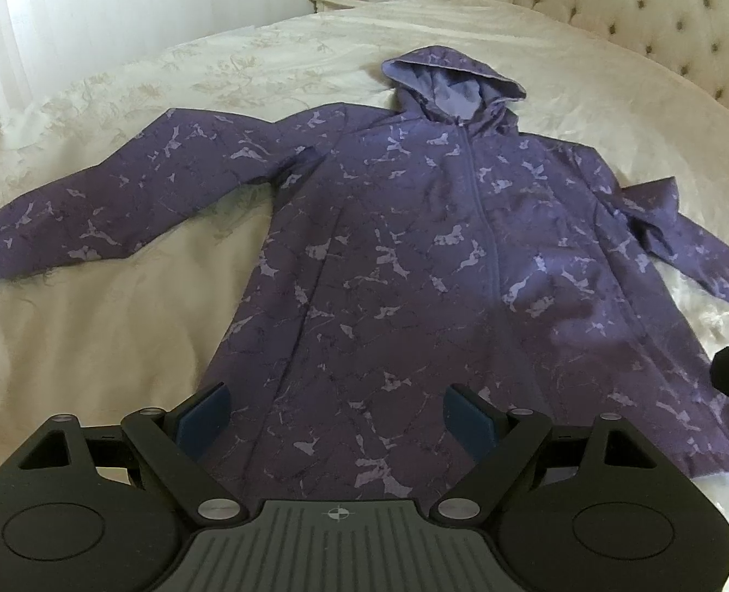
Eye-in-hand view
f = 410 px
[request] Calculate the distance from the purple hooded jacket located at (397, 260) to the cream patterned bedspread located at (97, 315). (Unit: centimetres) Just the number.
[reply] 26.8
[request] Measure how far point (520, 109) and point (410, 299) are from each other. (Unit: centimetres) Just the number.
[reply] 50.0
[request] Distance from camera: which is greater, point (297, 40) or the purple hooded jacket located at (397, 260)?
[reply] point (297, 40)
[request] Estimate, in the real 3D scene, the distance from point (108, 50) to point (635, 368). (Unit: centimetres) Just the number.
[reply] 159.5
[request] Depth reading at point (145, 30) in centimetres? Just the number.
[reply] 106.3
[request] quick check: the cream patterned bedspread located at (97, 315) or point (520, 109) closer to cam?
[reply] cream patterned bedspread located at (97, 315)
